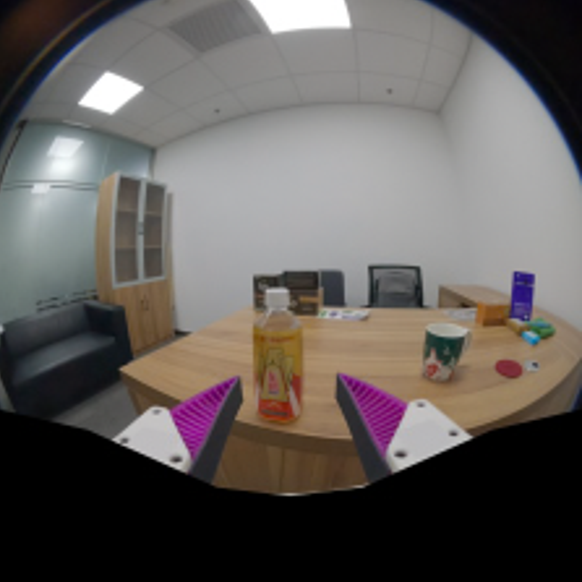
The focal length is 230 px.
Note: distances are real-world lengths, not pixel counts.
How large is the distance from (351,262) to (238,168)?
142.0 cm

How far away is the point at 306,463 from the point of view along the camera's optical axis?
263mm

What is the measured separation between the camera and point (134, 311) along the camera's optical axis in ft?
5.98

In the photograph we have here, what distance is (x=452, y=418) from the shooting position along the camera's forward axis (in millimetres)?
221

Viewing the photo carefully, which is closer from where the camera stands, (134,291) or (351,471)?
(351,471)

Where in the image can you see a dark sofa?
[56,353]

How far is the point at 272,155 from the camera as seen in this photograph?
6.229ft

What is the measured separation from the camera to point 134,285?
181.0cm

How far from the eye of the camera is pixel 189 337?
59.9 cm

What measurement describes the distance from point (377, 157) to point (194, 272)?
215.1 centimetres

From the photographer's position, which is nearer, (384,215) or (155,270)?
(384,215)

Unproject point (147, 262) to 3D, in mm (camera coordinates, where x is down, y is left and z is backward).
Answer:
(-287, 1454, -1968)

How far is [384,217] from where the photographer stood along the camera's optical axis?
178.5 cm

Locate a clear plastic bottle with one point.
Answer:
(277, 364)

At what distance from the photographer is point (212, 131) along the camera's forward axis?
197.6 cm

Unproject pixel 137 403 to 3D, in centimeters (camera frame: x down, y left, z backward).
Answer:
(24.5, 33.4, -36.2)

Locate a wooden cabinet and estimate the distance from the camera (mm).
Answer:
(139,259), 1843 mm

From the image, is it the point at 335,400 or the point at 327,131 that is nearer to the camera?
the point at 335,400

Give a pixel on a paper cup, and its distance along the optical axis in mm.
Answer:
(444, 351), 317 mm

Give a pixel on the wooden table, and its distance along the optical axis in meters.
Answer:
(390,351), 0.499 meters

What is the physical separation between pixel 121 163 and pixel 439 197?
332.3 cm

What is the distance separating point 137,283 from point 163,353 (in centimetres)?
182.8
